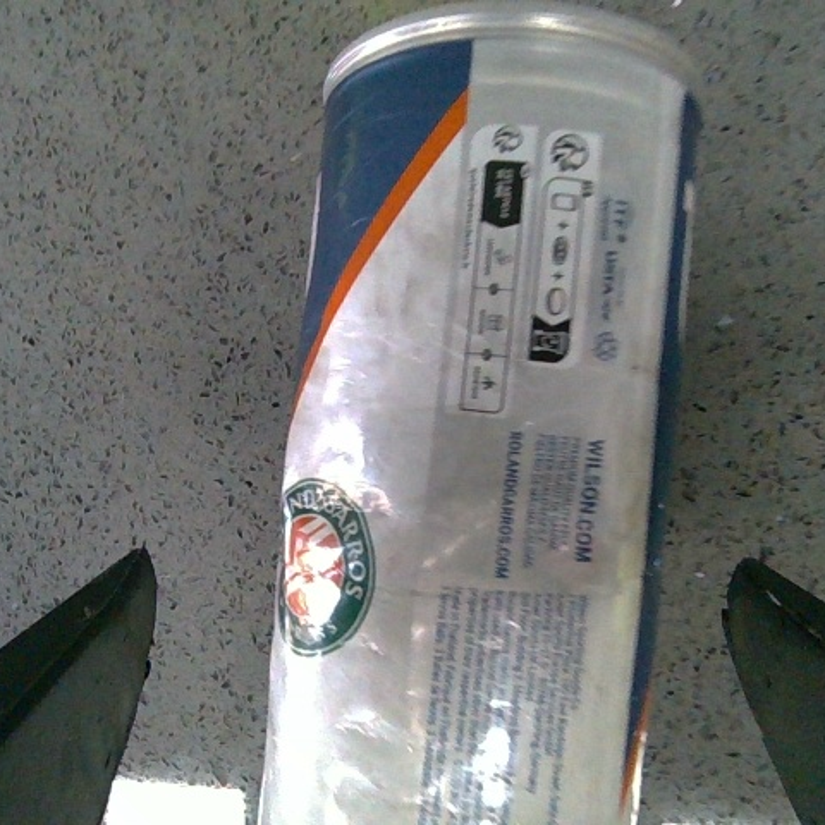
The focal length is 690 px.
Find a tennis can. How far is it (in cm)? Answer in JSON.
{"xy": [509, 432], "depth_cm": 9.3}
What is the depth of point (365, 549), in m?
0.096
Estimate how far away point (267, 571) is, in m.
0.182
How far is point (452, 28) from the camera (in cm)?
9.2
